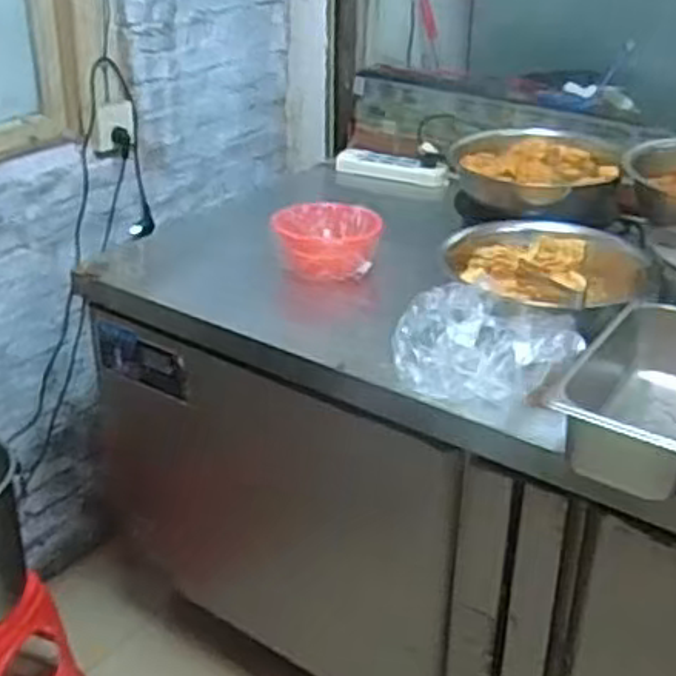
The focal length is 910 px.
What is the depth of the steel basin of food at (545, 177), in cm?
163.5
